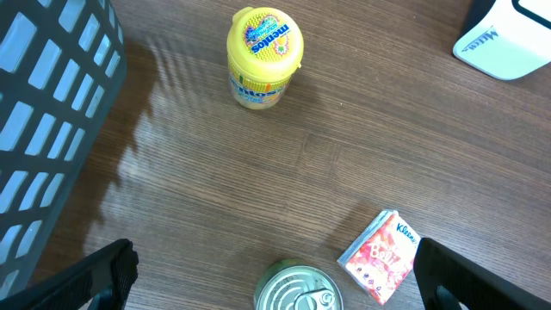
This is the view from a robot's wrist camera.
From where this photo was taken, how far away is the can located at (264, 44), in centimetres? 19.7
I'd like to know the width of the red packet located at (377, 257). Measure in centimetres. 7.0
